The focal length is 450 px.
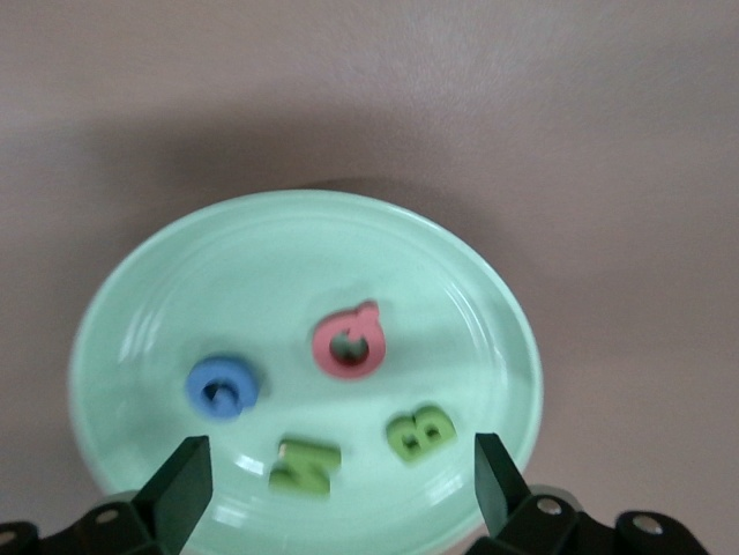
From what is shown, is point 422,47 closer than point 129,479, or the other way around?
point 422,47

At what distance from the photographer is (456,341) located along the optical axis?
204 mm

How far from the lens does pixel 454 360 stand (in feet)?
0.68

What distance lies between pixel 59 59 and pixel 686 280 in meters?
0.28

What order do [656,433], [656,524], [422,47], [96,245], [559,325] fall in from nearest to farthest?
[656,524], [422,47], [96,245], [559,325], [656,433]

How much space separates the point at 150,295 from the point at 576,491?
243 mm

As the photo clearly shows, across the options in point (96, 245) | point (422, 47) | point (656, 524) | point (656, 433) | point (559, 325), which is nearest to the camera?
point (656, 524)

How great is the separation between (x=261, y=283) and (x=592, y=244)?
14.6cm

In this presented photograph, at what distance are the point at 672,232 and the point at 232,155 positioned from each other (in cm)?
19.1

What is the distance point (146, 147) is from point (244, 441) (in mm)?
142

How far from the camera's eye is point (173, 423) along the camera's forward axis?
0.698 ft

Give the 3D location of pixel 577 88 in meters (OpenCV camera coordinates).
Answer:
(0.080, -0.075, 0.173)

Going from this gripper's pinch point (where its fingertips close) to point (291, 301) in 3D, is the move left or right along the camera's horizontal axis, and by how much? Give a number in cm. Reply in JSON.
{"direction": "left", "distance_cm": 2.4}

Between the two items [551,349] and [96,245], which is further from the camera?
[551,349]

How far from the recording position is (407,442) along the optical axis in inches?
8.79

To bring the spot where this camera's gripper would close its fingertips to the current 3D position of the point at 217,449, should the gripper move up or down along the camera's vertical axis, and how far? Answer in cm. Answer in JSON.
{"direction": "down", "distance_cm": 2.5}

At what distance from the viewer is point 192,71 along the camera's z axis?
16.5 centimetres

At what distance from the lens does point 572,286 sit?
203 mm

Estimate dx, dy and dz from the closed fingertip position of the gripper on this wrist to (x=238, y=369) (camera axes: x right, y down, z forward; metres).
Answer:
(-0.050, -0.019, 0.039)

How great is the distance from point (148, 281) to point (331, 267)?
2.90 inches

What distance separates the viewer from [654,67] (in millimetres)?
172

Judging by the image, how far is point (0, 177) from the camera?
0.17 meters

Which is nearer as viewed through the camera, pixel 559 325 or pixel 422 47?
pixel 422 47

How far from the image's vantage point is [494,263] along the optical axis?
0.649ft

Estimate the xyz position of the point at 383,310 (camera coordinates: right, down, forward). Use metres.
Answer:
(0.005, 0.014, 0.199)

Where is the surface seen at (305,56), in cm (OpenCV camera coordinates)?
(-2.5, -8.3, 16.5)

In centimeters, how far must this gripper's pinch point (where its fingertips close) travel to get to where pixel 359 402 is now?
5.2
